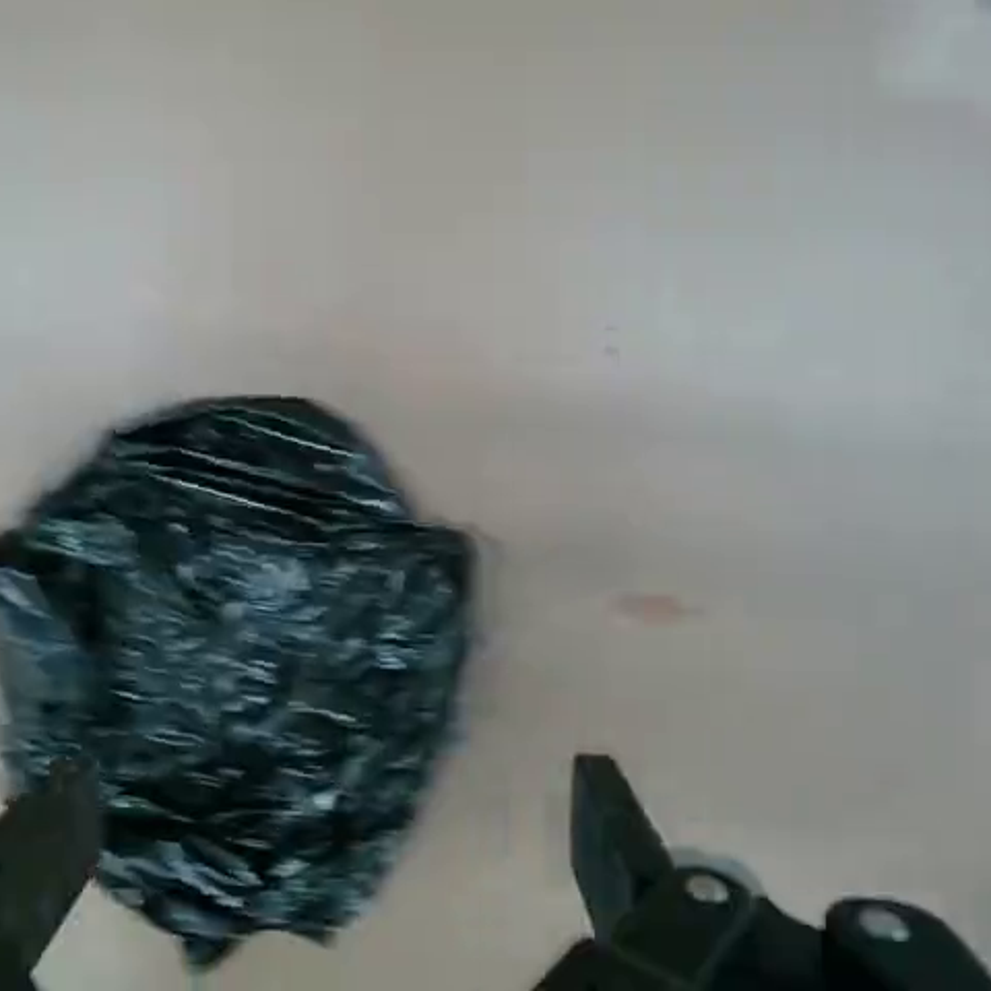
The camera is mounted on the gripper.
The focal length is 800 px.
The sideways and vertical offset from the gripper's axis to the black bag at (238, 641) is 0.101 m to the left and 0.095 m down.
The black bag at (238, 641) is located 0.422 m from the end effector's fingertips.
